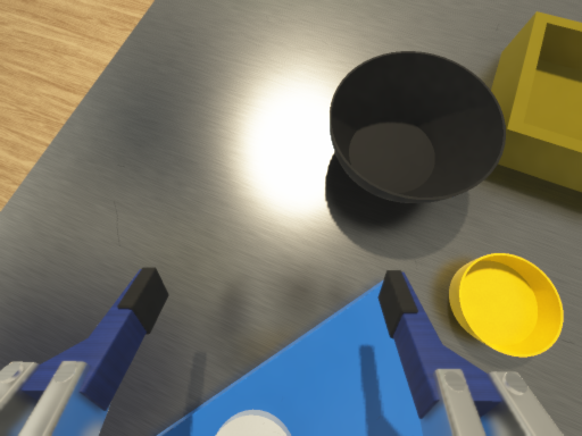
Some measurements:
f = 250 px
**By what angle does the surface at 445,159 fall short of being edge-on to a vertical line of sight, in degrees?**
35°

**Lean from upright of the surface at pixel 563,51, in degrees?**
0°

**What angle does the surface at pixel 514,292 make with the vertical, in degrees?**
90°

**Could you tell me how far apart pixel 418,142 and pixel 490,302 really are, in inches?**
4.5 inches

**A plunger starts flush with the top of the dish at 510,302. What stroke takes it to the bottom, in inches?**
0.5 inches

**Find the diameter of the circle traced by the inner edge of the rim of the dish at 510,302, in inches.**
2.1 inches

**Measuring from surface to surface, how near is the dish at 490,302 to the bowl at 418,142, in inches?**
1.6 inches

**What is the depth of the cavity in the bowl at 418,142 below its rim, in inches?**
1.5 inches

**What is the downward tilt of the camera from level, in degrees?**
74°

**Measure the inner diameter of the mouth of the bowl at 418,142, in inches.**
3.7 inches

